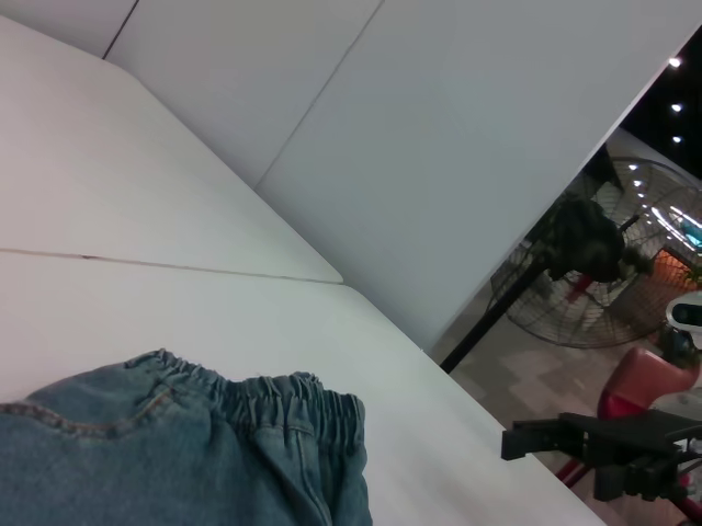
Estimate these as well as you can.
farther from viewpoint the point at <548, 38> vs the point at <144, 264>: point at <548, 38>
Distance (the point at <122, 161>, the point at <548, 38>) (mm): 555
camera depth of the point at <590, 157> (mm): 850
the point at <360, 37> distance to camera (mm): 973
